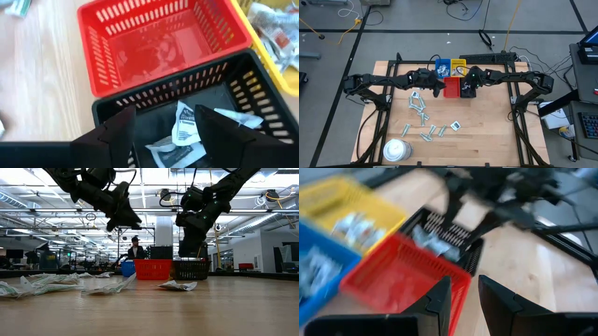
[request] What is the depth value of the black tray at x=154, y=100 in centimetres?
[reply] 17.0
